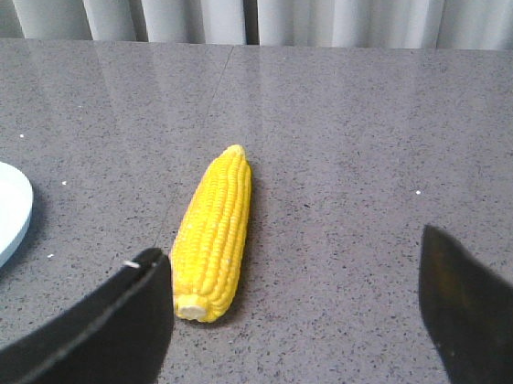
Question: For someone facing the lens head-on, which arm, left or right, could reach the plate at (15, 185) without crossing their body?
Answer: right

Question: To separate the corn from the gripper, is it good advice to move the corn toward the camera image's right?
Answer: no

